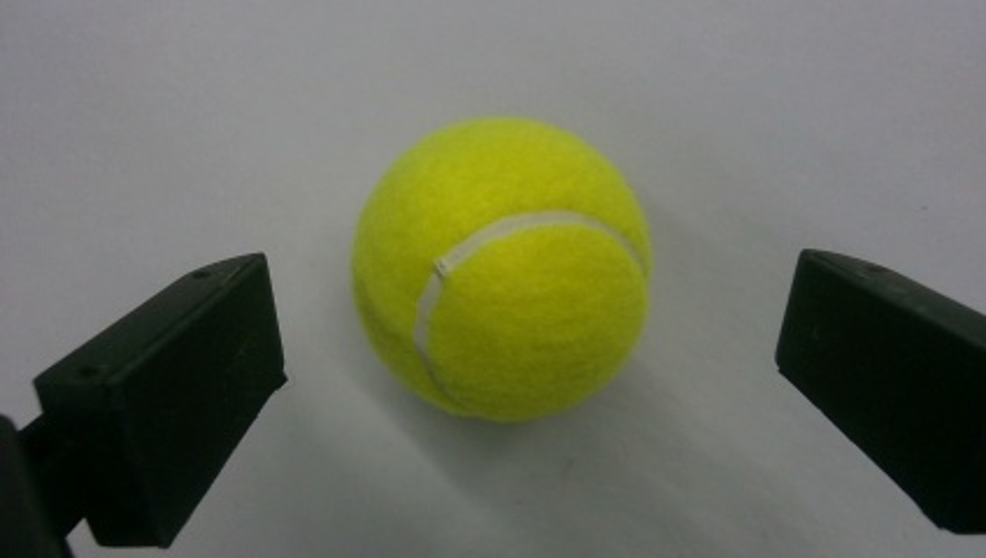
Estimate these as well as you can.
<question>What's the minimum gripper opening that fits around the yellow tennis ball located at [501, 249] in m?</question>
<answer>0.057</answer>
<question>Estimate how far from the lens the yellow tennis ball located at [501, 249] is. Give it in m.</question>
<answer>0.087</answer>
